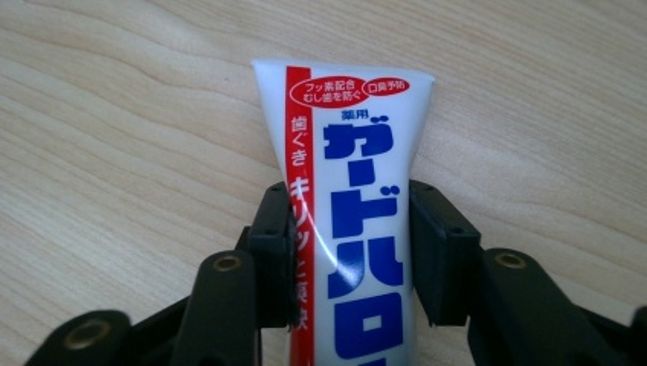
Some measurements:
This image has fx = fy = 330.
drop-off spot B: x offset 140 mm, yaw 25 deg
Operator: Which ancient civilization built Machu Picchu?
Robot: The Inca
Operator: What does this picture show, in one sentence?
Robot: It shows a white tube with Japanese text held between black gripper jaws over a light wood-grain surface.
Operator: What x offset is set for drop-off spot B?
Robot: The x offset for drop-off spot B is 140 mm.
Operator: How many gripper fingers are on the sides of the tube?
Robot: There are two fingers, one on each side.
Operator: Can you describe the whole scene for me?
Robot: A black two-fingered gripper is closed around a white tube with a red stripe and large blue Japanese lettering. Behind it is a pale surface with a wood grain. Nothing else is visible around the tube.
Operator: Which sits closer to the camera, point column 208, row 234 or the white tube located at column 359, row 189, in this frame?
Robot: The white tube located at column 359, row 189
